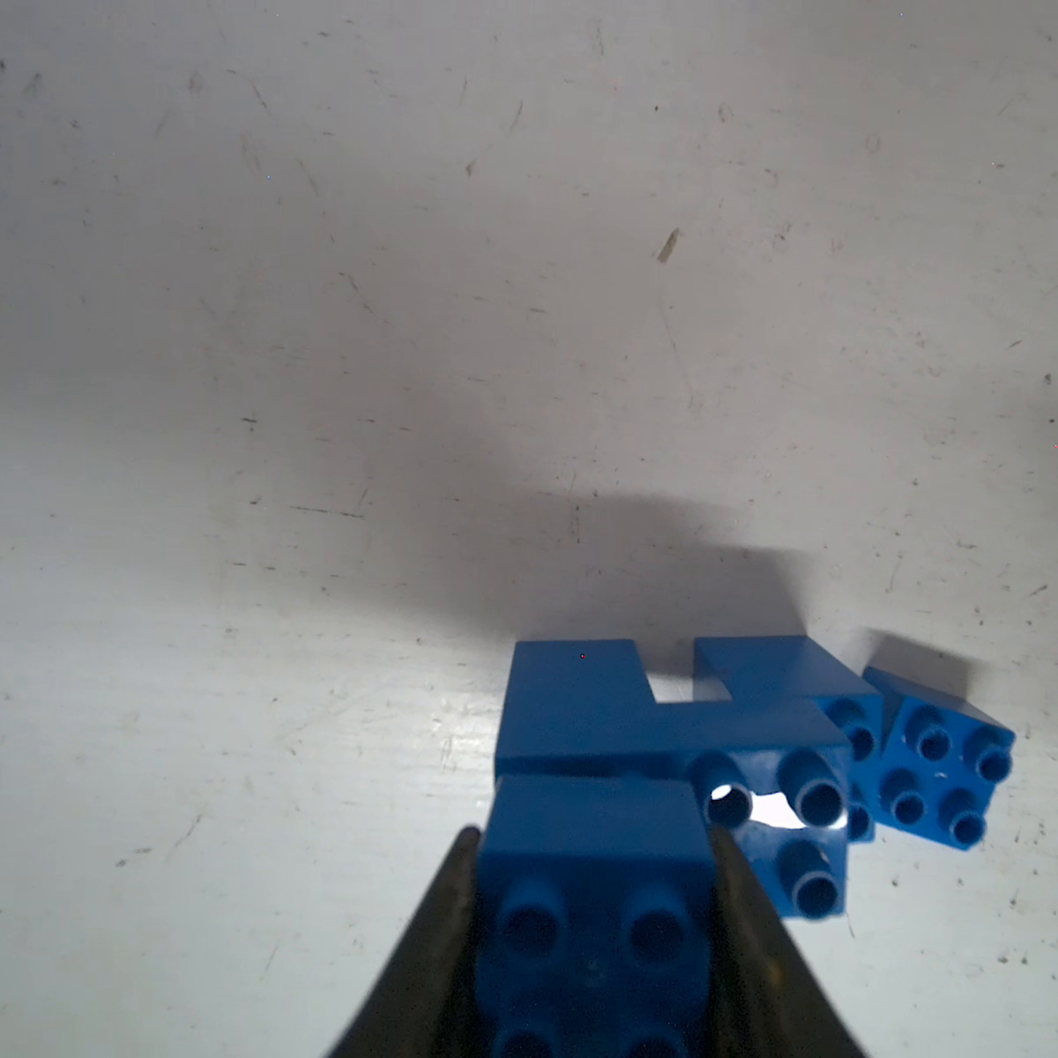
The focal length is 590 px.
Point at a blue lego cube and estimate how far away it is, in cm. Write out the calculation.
Location: (595, 868)
Opposite edges: (476, 915), (710, 920)
Apparent size = sqrt((710 - 476)^2 + (920 - 915)^2) = 234 px
Physical size ≈ 3.0 cm
Distance from the camera = focal length * physical size / apparent size = 590 * 3.0 / 234 = 7.6 cm
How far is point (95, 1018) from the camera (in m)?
0.162
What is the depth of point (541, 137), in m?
0.142
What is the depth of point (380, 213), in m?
0.142
